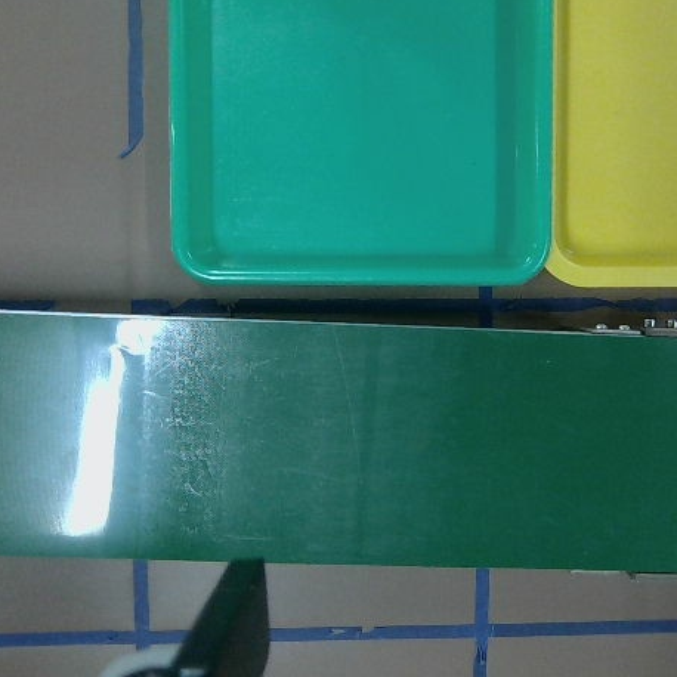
How far is the fingertip position from the green tray near column 362, row 108? I need it in cm.

37.9 cm

